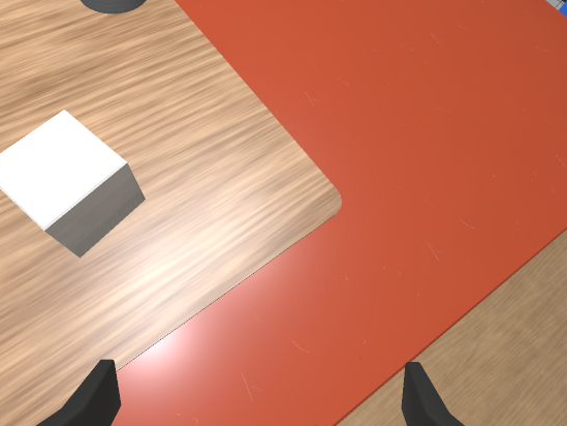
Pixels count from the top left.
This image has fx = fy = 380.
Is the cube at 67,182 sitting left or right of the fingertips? Left
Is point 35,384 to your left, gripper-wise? Yes
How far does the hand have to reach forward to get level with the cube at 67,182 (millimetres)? 129 millimetres
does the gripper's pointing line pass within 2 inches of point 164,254 No
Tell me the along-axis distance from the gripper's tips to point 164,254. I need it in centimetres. 16.2 centimetres
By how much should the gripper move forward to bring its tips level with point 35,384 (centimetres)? 9.7 centimetres
